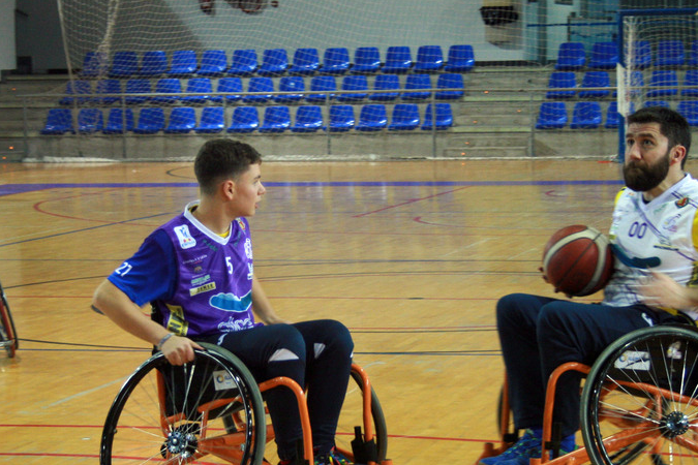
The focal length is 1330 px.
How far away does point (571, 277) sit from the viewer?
3817mm

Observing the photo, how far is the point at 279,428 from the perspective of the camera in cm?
358

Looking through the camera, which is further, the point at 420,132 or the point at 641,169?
the point at 420,132

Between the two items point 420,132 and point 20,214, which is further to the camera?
point 420,132

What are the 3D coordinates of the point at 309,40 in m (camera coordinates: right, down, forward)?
(-0.63, -3.07, 21.38)

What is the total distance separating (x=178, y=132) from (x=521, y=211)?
9.59 metres

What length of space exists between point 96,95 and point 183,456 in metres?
17.8

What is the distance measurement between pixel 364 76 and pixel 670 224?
1692cm

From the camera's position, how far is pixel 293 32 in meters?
21.3

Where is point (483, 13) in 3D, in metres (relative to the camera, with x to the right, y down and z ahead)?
(2.11, -3.44, 21.10)

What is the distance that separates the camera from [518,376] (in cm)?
377

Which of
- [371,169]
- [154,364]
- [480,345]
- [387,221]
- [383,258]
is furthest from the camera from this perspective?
[371,169]

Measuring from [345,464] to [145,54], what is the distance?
61.1ft

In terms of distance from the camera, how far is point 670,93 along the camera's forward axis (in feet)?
62.6

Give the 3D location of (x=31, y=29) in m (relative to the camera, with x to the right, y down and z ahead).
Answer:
(-5.72, -3.67, 23.89)

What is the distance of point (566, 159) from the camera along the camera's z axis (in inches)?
755

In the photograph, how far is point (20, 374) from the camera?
5.82m

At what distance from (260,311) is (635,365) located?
1.09 meters

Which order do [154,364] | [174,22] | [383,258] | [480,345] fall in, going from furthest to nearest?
[174,22] > [383,258] > [480,345] > [154,364]

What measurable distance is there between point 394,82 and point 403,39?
1.21 metres

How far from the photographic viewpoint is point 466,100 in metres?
20.2

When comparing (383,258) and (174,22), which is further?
(174,22)

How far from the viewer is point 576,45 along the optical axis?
20.2 meters
